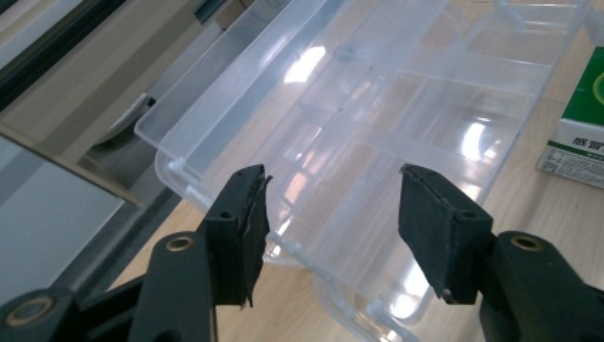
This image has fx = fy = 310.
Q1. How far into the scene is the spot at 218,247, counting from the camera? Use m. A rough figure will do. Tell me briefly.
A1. Seen from the camera, the spot at 218,247 lies at a depth of 0.07 metres.

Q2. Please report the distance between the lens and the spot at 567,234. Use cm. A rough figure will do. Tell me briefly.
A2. Relative to the camera, the spot at 567,234 sits at a depth of 26 centimetres.

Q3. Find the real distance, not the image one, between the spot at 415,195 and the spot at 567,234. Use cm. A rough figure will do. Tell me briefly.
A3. Straight-line distance, the spot at 415,195 to the spot at 567,234: 25 centimetres.

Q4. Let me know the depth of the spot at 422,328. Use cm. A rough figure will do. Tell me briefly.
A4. The distance between the lens and the spot at 422,328 is 28 centimetres.

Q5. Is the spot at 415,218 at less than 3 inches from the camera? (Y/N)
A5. N.

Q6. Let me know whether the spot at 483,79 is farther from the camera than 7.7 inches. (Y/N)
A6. Y.

